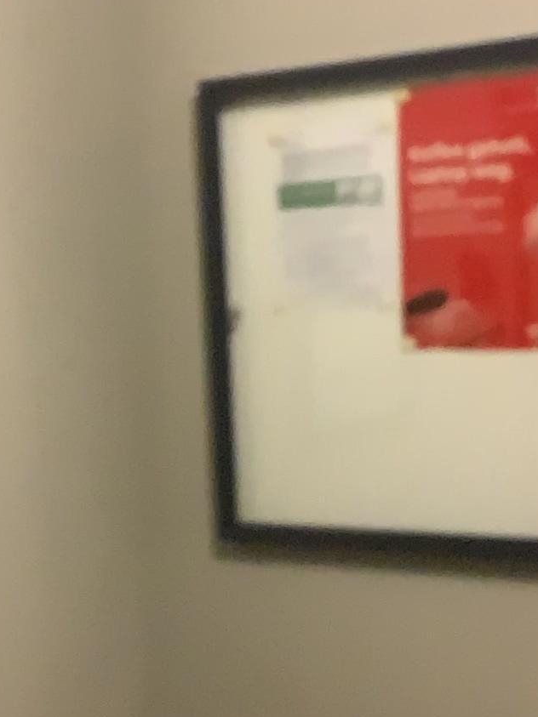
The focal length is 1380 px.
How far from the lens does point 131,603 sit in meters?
3.55

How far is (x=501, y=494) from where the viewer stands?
3113 millimetres

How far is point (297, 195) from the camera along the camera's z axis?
3.26 metres

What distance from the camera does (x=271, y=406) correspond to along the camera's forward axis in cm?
334

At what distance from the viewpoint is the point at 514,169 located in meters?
3.03

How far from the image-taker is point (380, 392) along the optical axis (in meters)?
3.21

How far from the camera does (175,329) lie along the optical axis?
3.42 m

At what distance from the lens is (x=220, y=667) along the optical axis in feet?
11.3

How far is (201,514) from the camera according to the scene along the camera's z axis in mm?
3435

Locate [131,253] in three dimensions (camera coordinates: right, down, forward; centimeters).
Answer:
(-35, -27, 348)
